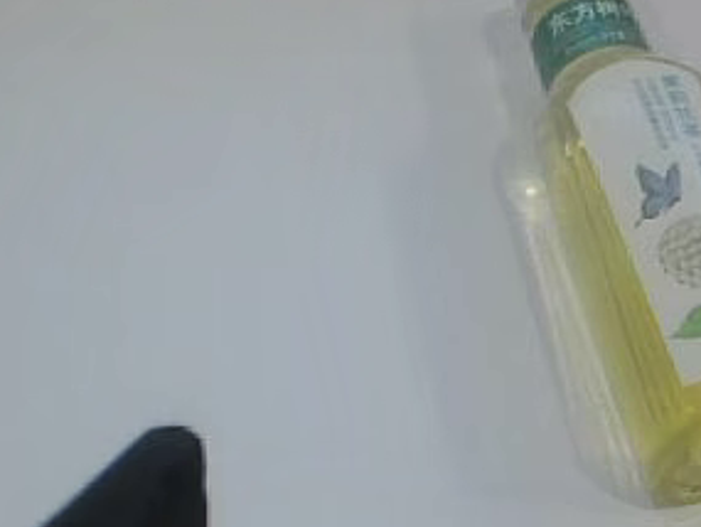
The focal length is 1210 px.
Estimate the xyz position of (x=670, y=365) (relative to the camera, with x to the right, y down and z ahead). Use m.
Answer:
(0.087, 0.028, 0.326)

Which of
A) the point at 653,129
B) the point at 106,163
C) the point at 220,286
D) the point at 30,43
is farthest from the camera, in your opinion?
the point at 30,43

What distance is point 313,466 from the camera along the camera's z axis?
1.259 feet

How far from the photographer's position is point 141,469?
0.357ft

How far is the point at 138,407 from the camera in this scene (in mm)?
402

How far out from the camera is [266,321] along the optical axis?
0.416 meters

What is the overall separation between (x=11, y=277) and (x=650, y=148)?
0.225m

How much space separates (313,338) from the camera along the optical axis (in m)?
0.410

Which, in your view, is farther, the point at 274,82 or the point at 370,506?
the point at 274,82

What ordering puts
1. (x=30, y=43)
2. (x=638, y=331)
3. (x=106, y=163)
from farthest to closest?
(x=30, y=43)
(x=106, y=163)
(x=638, y=331)

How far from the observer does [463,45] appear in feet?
1.586

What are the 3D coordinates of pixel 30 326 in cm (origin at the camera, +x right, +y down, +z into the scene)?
(-10.8, 2.1, 42.4)

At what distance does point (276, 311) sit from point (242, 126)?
0.087 m

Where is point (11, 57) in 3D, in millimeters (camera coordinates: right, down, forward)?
(-137, -84, 500)

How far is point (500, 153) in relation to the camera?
44.9 cm

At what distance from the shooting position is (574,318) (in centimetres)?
40.4

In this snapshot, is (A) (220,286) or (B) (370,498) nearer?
(B) (370,498)

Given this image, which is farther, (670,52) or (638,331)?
(670,52)

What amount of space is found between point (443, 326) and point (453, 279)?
0.063 feet

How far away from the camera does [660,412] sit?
326 millimetres

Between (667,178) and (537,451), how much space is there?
9.4cm

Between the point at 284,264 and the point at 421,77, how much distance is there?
10.1 centimetres

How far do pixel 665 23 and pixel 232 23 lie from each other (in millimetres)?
178
